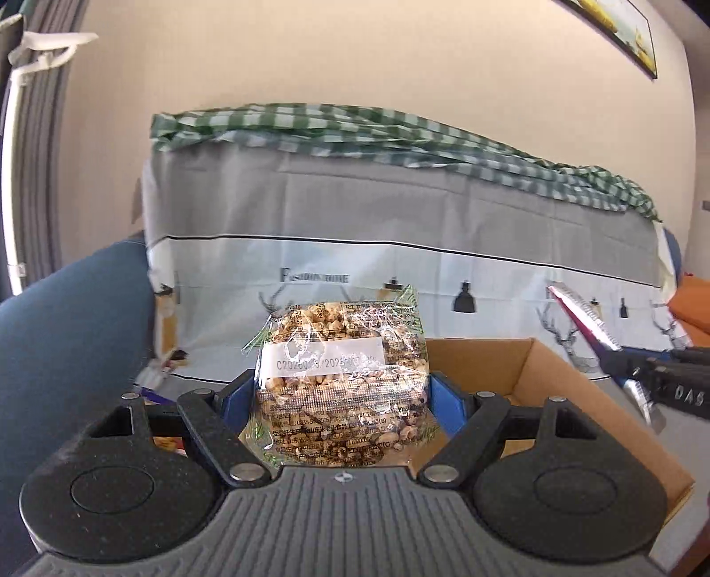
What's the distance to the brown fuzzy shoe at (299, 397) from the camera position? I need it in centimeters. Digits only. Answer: not visible
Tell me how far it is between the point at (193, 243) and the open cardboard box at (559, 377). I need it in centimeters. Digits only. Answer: 63.4
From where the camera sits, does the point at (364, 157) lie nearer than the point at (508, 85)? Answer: yes
